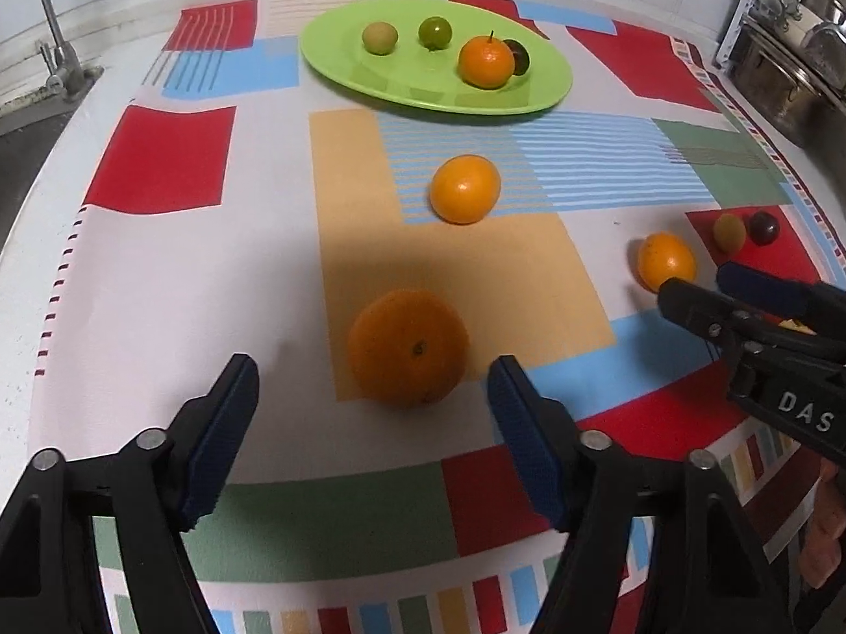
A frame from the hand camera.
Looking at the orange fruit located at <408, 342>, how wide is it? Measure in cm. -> 3.9
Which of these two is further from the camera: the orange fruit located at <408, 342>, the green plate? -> green plate
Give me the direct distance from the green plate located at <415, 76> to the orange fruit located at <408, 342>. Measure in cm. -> 21.7
